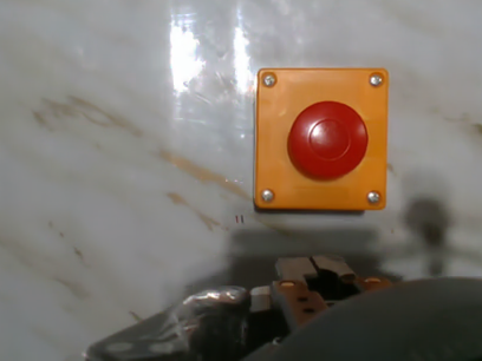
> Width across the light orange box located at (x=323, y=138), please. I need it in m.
0.072m.
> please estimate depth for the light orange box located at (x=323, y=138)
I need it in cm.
27.9cm.
